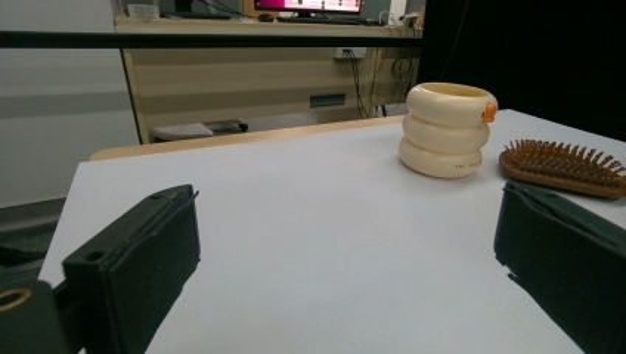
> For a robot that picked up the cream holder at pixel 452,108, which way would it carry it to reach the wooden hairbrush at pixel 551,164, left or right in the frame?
Right
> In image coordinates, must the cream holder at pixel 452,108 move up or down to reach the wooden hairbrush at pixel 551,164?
Down
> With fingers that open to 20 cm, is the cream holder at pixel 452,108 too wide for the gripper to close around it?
No
